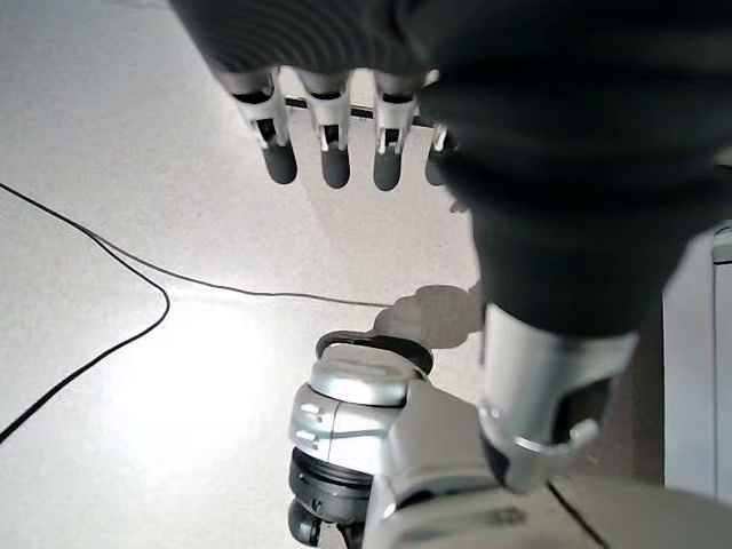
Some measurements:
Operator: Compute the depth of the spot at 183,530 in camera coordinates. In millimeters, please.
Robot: 529 mm
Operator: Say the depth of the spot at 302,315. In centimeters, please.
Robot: 59.2 cm
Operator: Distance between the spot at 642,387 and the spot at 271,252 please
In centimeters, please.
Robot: 66.3 cm
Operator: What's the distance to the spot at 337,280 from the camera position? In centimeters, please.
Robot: 60.6 cm
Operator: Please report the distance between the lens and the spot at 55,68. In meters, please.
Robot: 0.634 m
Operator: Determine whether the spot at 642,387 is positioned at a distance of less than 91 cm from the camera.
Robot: yes
